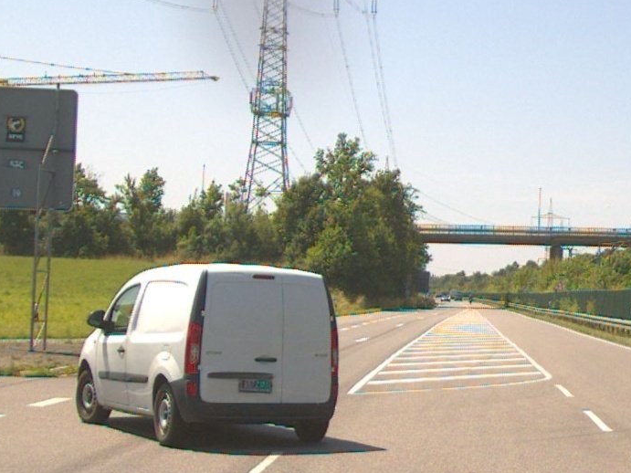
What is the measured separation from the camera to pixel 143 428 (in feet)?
55.7

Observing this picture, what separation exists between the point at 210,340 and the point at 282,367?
76 cm

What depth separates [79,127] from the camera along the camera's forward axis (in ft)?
109

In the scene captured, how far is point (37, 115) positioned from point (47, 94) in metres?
0.49

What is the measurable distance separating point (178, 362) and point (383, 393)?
9109 mm

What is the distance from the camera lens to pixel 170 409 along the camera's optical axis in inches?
597

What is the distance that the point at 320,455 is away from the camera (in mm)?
14316

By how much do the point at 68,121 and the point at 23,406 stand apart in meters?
14.5

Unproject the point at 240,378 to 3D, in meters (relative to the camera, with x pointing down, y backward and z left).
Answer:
(1.32, -14.51, 0.71)

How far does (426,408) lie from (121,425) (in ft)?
15.9

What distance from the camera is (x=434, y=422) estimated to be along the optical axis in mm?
18253

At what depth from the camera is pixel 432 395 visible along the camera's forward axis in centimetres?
2250

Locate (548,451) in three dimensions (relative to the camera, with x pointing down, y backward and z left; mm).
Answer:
(2051, -14538, -2313)

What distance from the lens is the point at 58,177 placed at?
33.3 meters

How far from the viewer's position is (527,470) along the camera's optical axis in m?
13.1

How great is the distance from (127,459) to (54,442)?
1.83 meters

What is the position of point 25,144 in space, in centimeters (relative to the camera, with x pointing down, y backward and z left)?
(-189, -3341, 624)

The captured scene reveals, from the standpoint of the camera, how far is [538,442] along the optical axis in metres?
15.6
